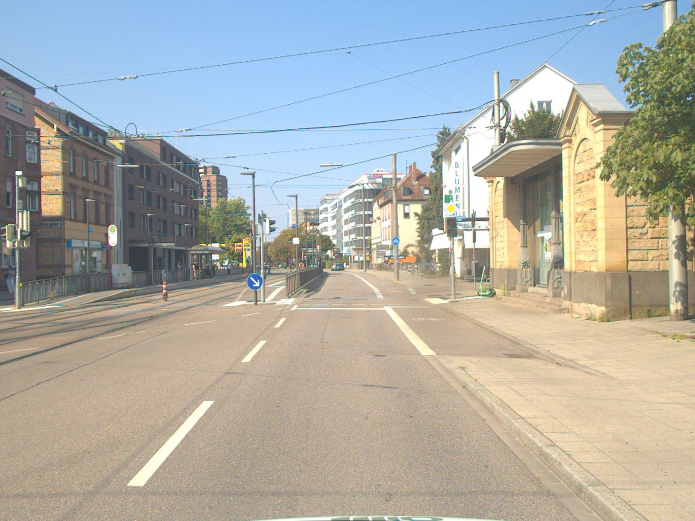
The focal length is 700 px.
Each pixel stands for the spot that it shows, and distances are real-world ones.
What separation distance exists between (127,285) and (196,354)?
3224 centimetres

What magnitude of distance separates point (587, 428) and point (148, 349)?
30.1 feet

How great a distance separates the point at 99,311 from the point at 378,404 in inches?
836

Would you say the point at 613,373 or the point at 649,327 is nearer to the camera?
the point at 613,373

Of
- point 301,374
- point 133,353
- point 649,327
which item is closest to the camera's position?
point 301,374

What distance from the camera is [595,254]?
54.8 feet

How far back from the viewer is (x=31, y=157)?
53157 millimetres

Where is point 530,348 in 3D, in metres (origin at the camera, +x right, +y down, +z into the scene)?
(3.31, 1.52, 12.69)

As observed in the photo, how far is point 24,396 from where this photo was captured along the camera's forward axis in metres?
8.54

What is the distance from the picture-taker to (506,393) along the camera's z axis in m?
8.03

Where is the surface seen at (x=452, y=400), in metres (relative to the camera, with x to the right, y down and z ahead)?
(1.18, 1.51, 7.91)

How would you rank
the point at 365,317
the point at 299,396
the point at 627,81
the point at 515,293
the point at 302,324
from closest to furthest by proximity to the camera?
the point at 299,396, the point at 627,81, the point at 302,324, the point at 365,317, the point at 515,293

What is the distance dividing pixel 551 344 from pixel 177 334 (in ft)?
26.9

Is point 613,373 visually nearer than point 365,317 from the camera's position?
Yes

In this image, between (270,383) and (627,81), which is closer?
(270,383)

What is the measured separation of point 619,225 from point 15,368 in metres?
12.1

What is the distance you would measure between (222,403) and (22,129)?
5005cm

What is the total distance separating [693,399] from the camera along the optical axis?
761 centimetres

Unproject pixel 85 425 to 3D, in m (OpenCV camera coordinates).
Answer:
(-2.53, 1.52, 6.79)

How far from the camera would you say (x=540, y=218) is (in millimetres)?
24672

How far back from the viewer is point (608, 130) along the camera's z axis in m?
15.4

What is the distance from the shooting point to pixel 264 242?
27.5 meters

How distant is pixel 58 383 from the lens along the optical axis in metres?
9.27
